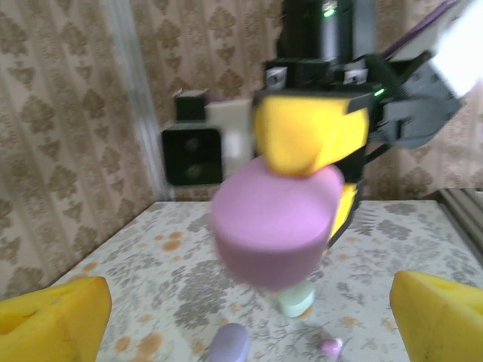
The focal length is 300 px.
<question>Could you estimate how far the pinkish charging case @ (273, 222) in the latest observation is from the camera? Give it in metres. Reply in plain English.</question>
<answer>Somewhere near 0.086m.</answer>
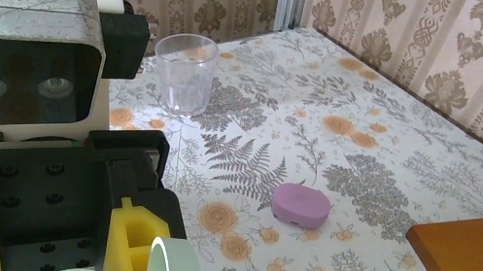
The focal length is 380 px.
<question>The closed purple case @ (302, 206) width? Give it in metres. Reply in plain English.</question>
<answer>It's about 0.058m across.</answer>
